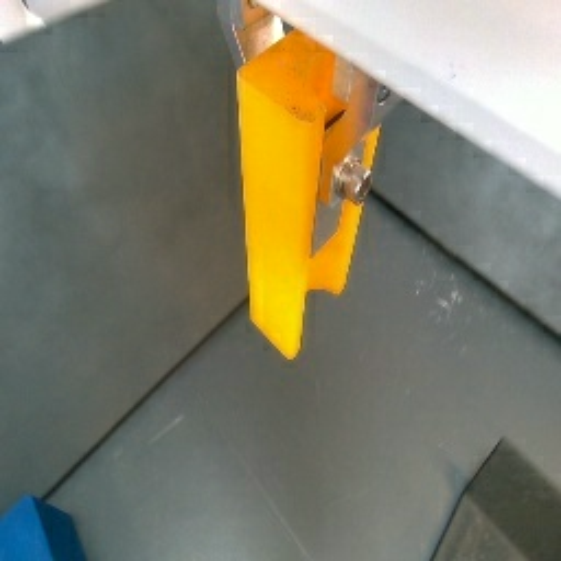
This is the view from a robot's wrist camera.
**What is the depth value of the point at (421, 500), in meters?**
Along the camera's viewing axis, the point at (421, 500) is 0.246 meters out.

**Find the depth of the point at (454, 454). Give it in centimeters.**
The point at (454, 454) lies at roughly 26.0 centimeters from the camera.

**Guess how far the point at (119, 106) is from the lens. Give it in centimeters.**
The distance between the lens and the point at (119, 106) is 25.9 centimeters.

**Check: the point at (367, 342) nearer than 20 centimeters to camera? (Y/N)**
N.

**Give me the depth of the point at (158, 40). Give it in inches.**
The camera is separated from the point at (158, 40) by 10.7 inches.

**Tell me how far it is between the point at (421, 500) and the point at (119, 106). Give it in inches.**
The vector from the point at (421, 500) to the point at (119, 106) has a length of 12.4 inches.

